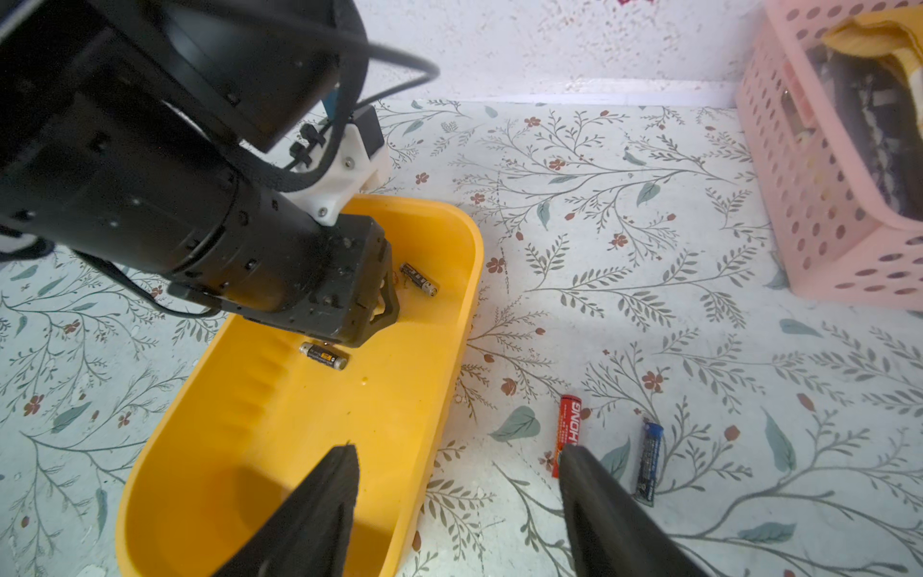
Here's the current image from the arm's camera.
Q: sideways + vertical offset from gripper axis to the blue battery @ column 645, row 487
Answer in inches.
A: right 4.2 inches and down 3.7 inches
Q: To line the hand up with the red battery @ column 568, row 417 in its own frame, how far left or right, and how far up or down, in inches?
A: right 2.8 inches and down 3.0 inches
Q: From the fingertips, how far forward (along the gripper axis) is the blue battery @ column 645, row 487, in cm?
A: 5.5 centimetres
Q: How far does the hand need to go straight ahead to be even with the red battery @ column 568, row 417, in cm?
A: 8.7 centimetres
